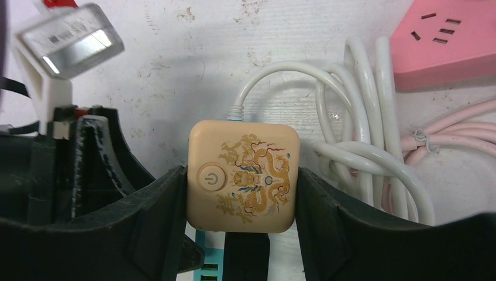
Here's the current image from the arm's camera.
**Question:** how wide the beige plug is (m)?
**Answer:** 0.054 m

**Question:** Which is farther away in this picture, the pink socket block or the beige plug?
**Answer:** The pink socket block

